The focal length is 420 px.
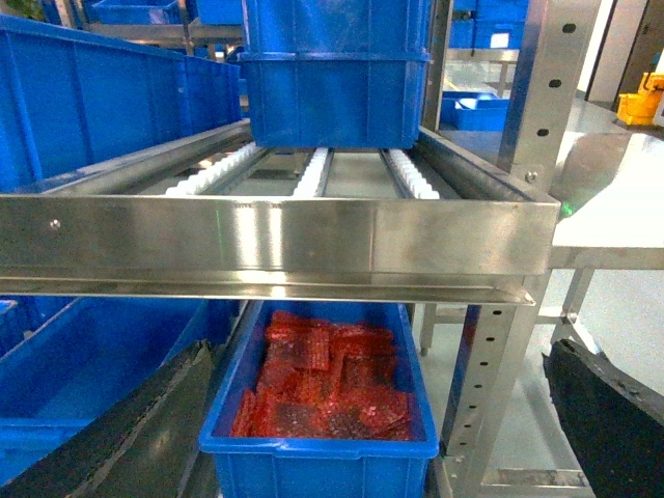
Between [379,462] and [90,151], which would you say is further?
[379,462]

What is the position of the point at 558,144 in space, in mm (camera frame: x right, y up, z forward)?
(240, 124, 451)

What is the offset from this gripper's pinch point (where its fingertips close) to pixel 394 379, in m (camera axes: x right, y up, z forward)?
(0.113, -0.240, 0.805)

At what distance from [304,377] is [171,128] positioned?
0.549 meters

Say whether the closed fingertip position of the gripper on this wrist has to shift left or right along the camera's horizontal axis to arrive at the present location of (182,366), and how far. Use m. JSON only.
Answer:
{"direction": "left", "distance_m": 0.041}

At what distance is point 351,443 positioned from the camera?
600 mm

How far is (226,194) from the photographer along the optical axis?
23.55 inches

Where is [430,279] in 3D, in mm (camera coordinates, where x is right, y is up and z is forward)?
(83, -19, 380)

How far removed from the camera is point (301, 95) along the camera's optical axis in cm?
78.3

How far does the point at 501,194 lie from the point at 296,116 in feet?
1.616

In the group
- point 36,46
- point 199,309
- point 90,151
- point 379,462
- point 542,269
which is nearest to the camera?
point 542,269

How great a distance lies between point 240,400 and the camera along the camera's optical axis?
2.467ft

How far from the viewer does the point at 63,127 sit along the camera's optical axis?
0.472m

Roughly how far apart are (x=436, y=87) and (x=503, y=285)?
2.540ft

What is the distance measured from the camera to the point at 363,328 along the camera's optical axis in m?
0.968

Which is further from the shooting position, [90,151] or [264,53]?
[264,53]

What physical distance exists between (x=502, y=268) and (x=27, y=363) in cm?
91.1

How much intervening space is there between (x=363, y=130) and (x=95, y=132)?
457 millimetres

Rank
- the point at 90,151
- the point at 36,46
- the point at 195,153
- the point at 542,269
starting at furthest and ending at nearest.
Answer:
the point at 195,153, the point at 90,151, the point at 36,46, the point at 542,269

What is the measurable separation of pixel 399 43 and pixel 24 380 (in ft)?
3.150

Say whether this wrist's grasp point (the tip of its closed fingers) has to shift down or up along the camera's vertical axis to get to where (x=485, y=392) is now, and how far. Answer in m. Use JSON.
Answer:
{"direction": "down", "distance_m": 0.189}

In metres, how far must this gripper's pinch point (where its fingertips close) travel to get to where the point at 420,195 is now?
0.412

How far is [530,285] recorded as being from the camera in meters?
0.388

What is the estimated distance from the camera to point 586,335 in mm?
1272

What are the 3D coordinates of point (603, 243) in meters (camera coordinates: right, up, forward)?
(0.365, 0.021, 0.571)

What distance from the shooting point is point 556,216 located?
35.0 centimetres

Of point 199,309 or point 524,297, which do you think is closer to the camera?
point 524,297
